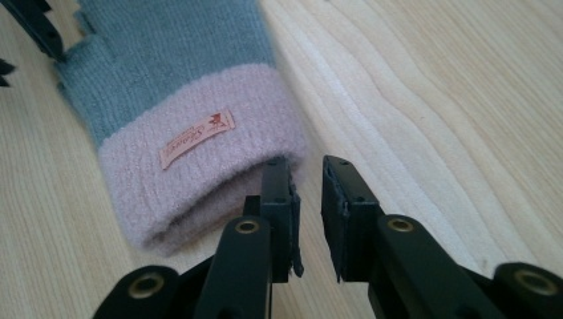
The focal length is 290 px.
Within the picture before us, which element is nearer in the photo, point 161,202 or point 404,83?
point 161,202

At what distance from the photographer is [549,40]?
164mm

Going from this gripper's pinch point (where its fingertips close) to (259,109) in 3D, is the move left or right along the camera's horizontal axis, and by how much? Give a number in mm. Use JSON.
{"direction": "left", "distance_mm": 19}

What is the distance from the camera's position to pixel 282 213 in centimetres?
7.4

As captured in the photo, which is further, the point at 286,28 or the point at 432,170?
the point at 286,28

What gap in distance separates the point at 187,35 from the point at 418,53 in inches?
5.13

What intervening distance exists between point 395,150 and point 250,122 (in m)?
0.076

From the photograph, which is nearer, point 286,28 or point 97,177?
point 97,177

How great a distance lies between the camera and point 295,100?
158 mm

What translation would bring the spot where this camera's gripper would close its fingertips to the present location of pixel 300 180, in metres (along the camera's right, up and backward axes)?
(0.001, -0.004, -0.034)

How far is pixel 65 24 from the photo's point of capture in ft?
0.570

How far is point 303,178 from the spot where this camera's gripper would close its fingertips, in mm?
35

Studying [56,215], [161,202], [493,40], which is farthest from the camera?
[493,40]

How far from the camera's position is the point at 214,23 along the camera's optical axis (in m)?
0.161

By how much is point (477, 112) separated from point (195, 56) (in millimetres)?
154

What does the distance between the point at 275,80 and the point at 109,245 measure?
0.115 metres

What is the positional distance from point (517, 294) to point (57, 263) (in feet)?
0.575

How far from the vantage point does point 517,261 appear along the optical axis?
0.442 ft

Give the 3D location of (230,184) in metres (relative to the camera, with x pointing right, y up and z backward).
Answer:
(-0.022, -0.011, -0.125)

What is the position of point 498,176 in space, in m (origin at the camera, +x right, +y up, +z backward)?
(0.111, -0.009, -0.145)

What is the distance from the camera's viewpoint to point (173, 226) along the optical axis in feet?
0.408

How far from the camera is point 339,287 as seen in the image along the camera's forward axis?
0.133m

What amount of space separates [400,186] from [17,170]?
199 millimetres

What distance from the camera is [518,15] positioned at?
16.9 cm

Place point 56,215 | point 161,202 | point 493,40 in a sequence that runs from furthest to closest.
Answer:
point 493,40, point 56,215, point 161,202

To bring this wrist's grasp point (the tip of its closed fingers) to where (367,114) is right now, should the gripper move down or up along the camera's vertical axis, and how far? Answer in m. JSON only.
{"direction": "up", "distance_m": 0.030}

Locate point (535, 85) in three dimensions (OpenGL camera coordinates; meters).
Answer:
(0.140, 0.040, -0.157)
